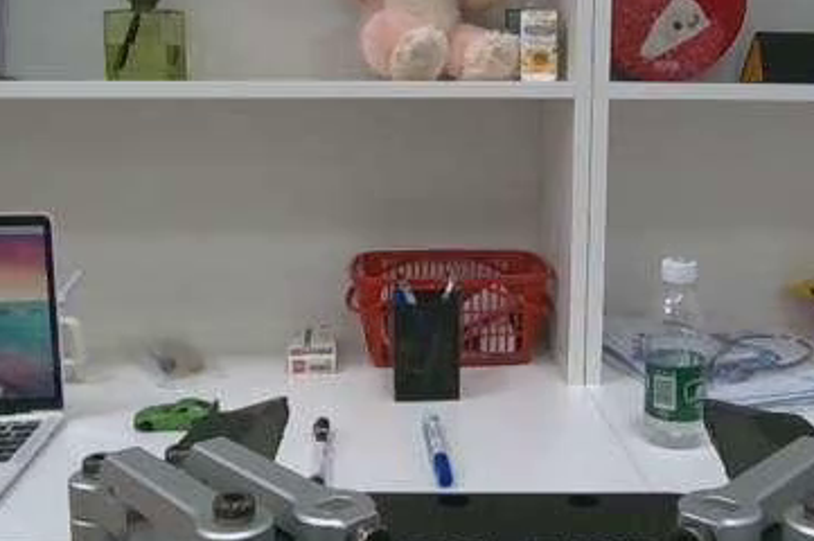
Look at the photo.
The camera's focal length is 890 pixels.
The span of the black pen holder along its longest direction is 0.117 meters.
Measured from the camera, the red basket is 1.060 meters away.
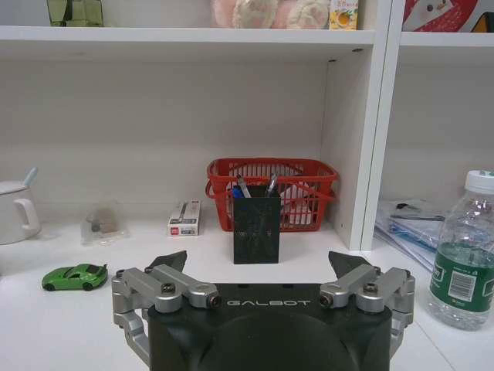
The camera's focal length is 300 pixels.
The span of the green toy car along its longest direction is 0.083 meters.
Measured from the camera, the black pen holder is 0.455 meters away.
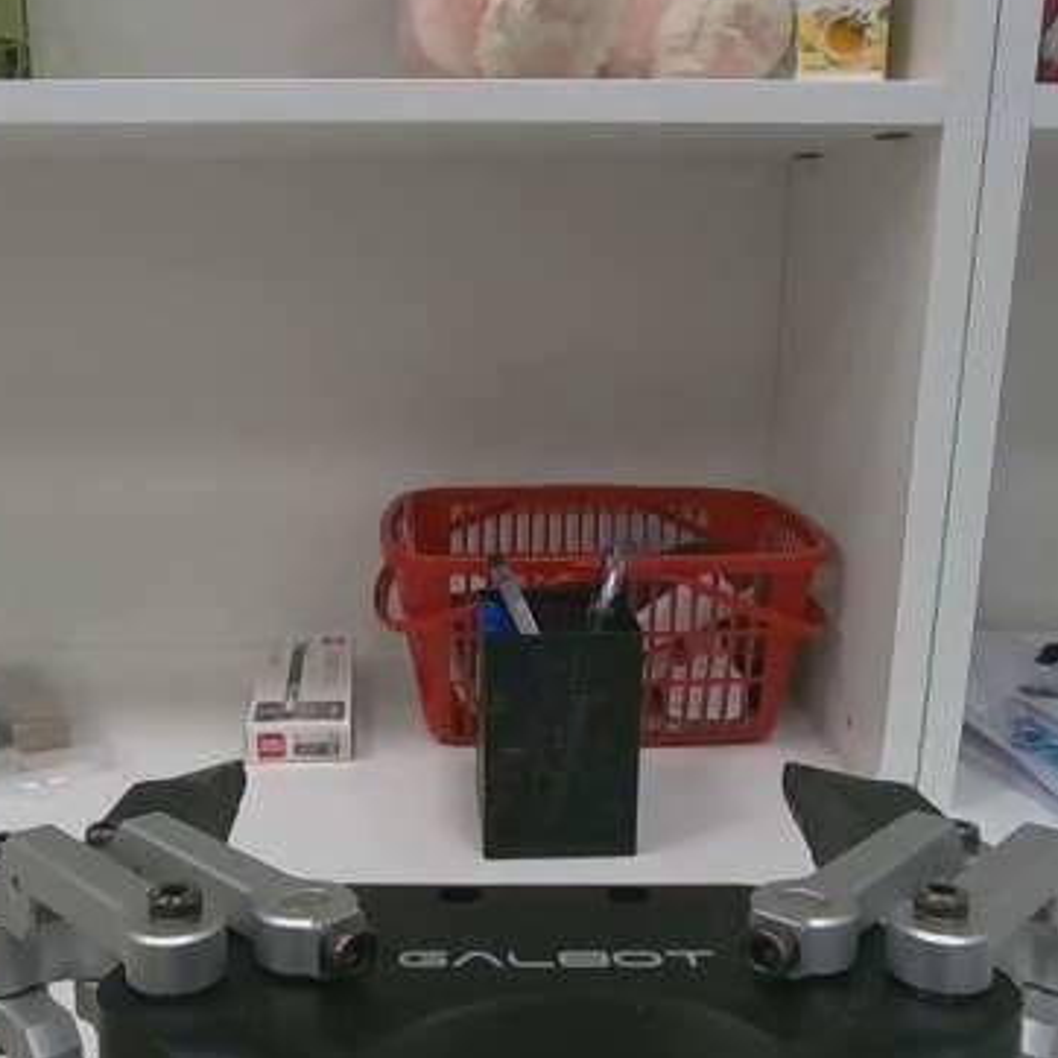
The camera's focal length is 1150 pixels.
Measured from the camera, the black pen holder is 0.511 meters away.
